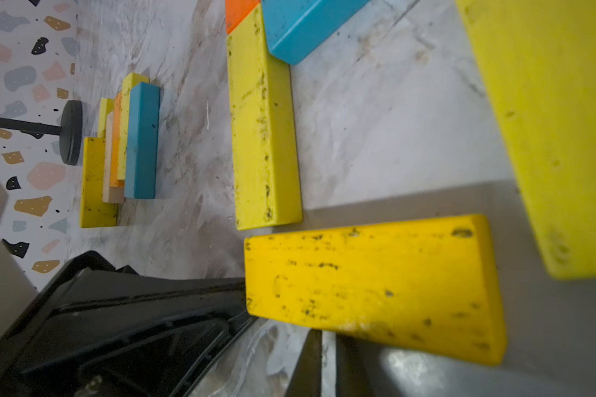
What is the true 3D distance from the deep yellow block @ [268, 204] to the deep-yellow block @ [133, 78]? Round it. Tell me briefly.
=> Somewhere around 23 centimetres.
What is the longest measurement of the deep yellow block @ [268, 204]? Round it. Tell me briefly.
=> Roughly 9 centimetres at its longest.
Which of the deep yellow block @ [268, 204] and the deep-yellow block @ [133, 78] is the camera farther from? Answer in a sentence.
=> The farther one is the deep-yellow block.
